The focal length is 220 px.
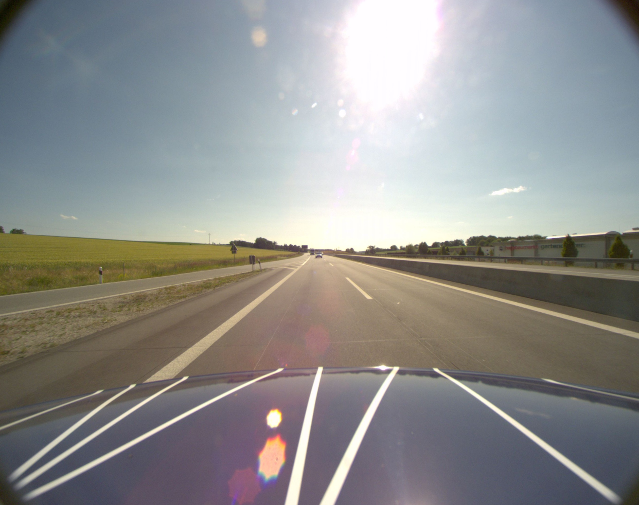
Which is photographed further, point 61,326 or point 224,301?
point 224,301

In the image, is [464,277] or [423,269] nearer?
[464,277]

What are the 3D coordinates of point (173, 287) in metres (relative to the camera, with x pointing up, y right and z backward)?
(-1.67, -7.46, -11.38)

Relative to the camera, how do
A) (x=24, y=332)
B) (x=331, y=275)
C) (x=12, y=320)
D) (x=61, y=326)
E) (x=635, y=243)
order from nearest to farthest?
(x=24, y=332) → (x=61, y=326) → (x=12, y=320) → (x=331, y=275) → (x=635, y=243)

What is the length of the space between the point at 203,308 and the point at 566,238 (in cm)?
6957

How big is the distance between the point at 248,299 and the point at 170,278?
1220 cm

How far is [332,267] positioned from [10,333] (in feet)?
66.0

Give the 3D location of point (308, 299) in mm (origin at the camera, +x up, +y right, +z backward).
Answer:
(-1571, -417, -7849)

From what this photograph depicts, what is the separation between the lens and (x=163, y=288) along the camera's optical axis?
36.8ft

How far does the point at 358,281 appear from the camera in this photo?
11982 millimetres

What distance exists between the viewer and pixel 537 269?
17705mm

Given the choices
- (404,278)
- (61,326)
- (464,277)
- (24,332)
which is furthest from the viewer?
(404,278)

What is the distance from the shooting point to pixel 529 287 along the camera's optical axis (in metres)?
6.76

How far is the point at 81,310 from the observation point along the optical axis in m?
7.03

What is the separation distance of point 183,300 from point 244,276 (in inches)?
322

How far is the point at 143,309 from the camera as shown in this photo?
23.4 feet

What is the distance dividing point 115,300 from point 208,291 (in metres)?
3.19

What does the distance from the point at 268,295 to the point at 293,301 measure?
1.83m

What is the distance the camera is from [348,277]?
46.4ft

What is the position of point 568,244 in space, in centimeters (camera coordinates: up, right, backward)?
(211, 5217, -4721)

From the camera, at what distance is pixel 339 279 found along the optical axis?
13037 millimetres

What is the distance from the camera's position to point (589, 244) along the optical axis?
51.5m

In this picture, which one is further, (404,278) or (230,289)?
(404,278)
